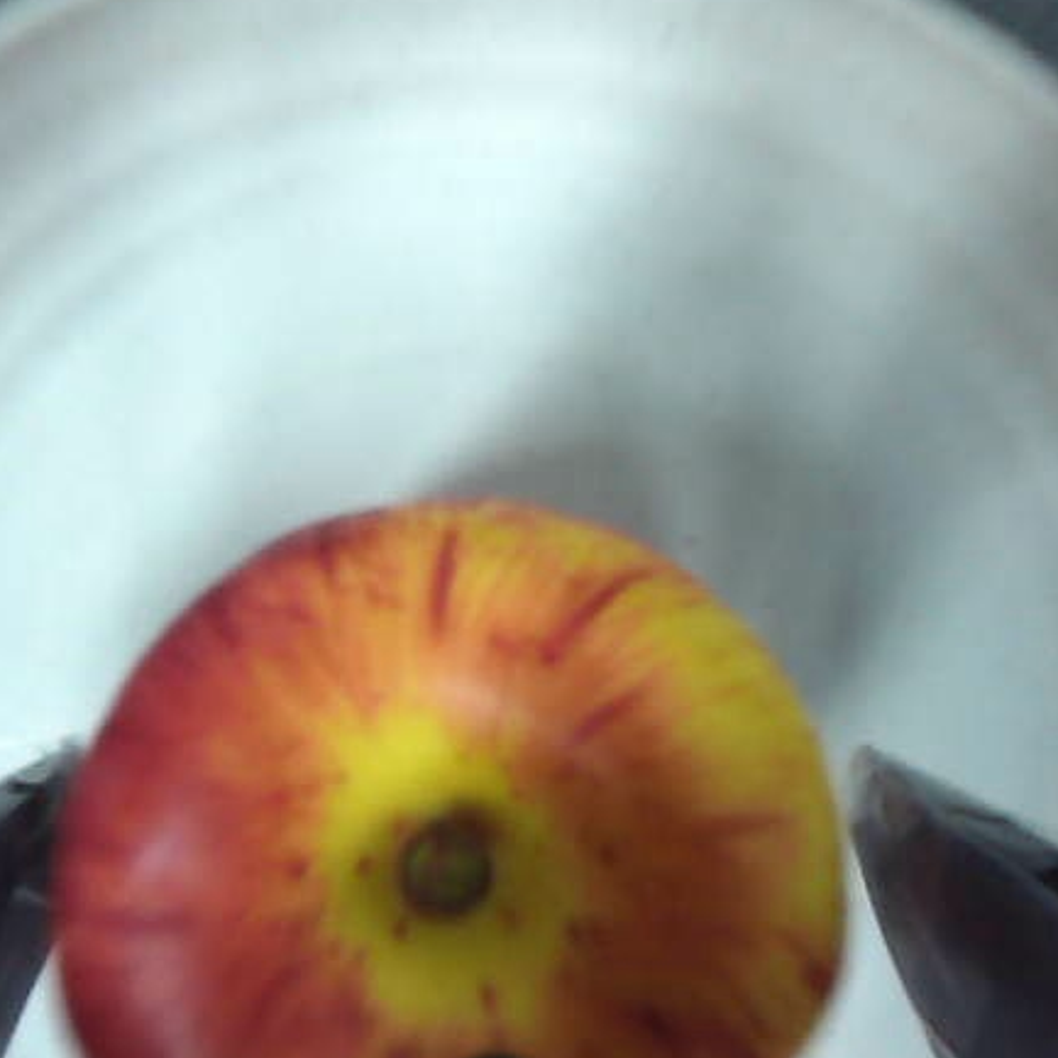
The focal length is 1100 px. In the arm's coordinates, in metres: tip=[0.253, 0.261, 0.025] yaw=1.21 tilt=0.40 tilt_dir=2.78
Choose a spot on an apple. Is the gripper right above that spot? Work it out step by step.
Apple: pixel (460, 790)
Where the gripper would land: (475, 778)
Error right in the image: about -0.002 m
Error up in the image: about 0.007 m
Image right, in the arm's axes = (cos(yaw), sin(yaw)) = (cos(1.21), sin(1.21)) = (0.353, 0.936)
Image up, in the arm's axes = (-sin(yaw), cos(yaw)) = (-0.936, 0.353)
Move = error right * image right + error up * image up = -0.002 * (0.353, 0.936) + 0.007 * (-0.936, 0.353) = (-0.007, 0.001) m
New position = tip + move = (0.253, 0.261) + (-0.007, 0.001) = (0.246, 0.262) m
Length of the move = sqrt((-0.007)^2 + 0.001^2) = 0.007 m
Lined up (within 0.02 m)? 0.007 < 0.02, so yes
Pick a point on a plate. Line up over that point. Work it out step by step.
Plate: pixel (775, 282)
Where the gripper would land: (475, 778)
Error right in the image: about 0.037 m
Error up in the image: about 0.062 m
Image right, in the arm's axes = (cos(yaw), sin(yaw)) = (cos(1.21), sin(1.21)) = (0.353, 0.936)
Image up, in the arm's axes = (-sin(yaw), cos(yaw)) = (-0.936, 0.353)
Move = error right * image right + error up * image up = 0.037 * (0.353, 0.936) + 0.062 * (-0.936, 0.353) = (-0.045, 0.057) m
New position = tip + move = (0.253, 0.261) + (-0.045, 0.057) = (0.208, 0.318) m
Length of the move = sqrt((-0.045)^2 + 0.057^2) = 0.073 m
Already lined up (within 0.02 m)? 0.073 >= 0.02, so no
